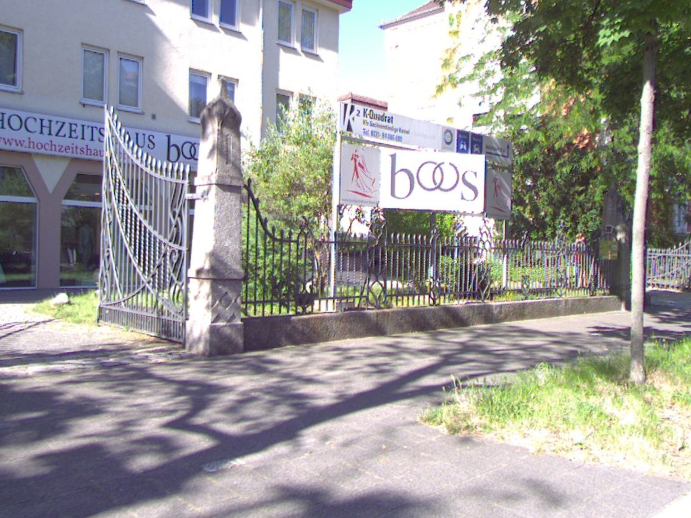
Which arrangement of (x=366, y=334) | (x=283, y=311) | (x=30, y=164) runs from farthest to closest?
(x=30, y=164) → (x=283, y=311) → (x=366, y=334)

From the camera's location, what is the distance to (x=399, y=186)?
12.1m

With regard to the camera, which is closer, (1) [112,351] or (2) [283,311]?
(1) [112,351]

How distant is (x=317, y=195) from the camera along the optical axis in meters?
12.7

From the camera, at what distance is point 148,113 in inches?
743

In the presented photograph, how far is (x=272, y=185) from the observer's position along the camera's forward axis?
39.9 ft

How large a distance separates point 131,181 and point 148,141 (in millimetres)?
10312

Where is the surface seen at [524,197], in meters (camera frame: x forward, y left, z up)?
(27.53, -7.00, 2.36)

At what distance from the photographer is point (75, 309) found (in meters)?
10.4

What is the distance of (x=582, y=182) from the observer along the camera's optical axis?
27.4 m

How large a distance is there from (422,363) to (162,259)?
135 inches

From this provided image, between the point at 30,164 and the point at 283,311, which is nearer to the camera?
the point at 283,311

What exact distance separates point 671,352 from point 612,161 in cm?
1924

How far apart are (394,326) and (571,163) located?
19.3 m

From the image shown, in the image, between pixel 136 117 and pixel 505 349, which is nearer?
pixel 505 349

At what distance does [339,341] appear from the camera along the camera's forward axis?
883 cm

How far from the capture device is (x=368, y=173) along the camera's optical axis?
38.6 feet

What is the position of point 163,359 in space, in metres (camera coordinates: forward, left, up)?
(7.05, 1.96, -1.05)

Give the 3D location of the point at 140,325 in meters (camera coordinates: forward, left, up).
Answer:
(8.77, 2.76, -0.86)

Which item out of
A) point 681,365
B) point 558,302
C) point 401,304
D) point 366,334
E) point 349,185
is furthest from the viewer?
point 558,302

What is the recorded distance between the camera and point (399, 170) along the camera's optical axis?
39.6 feet

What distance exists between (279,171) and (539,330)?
5.20m

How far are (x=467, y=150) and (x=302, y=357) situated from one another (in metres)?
7.65
